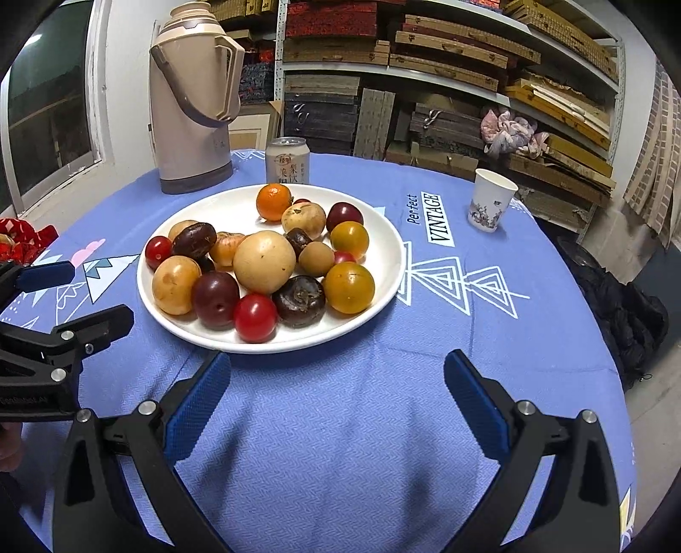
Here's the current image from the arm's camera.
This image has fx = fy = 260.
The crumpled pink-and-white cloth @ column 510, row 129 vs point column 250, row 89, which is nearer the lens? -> the crumpled pink-and-white cloth @ column 510, row 129
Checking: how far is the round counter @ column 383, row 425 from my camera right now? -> 14.7 centimetres
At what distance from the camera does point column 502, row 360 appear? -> 18.3 centimetres
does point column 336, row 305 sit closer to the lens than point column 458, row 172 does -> yes
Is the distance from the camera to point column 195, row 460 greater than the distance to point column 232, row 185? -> no
